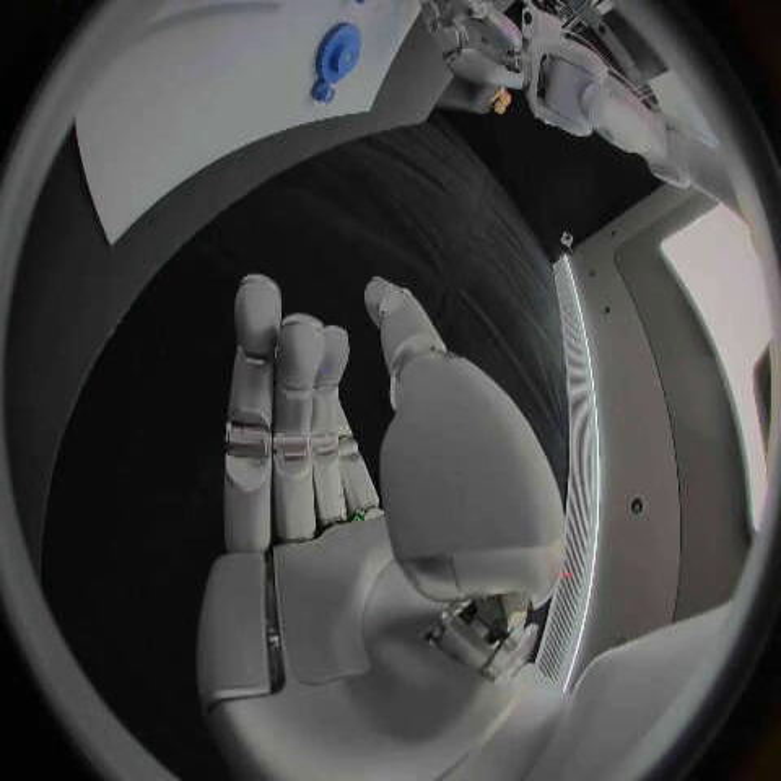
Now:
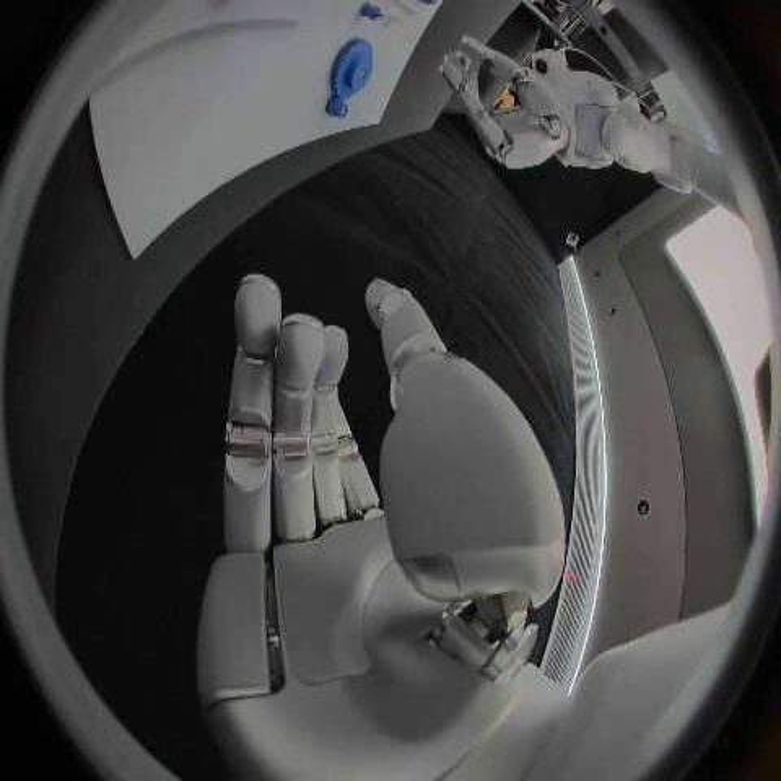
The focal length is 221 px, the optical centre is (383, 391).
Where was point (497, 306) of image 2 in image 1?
[491, 304]
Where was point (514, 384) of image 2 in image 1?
[508, 382]
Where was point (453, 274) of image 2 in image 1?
[447, 270]
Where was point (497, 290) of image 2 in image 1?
[491, 288]
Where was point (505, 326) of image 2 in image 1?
[499, 323]
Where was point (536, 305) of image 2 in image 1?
[530, 303]
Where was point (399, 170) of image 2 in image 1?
[394, 165]
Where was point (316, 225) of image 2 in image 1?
[308, 218]
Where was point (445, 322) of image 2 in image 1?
[438, 319]
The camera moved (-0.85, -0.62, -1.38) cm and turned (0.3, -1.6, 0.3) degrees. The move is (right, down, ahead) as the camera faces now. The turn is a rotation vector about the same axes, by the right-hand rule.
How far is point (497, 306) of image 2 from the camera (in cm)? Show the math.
In image 1: (491, 304)
Lens distortion: too large to triangulate
Depth by eye ≈ 121.3 cm
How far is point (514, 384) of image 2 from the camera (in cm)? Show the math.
In image 1: (508, 382)
Lens distortion: too large to triangulate
Depth by eye ≈ 116.9 cm
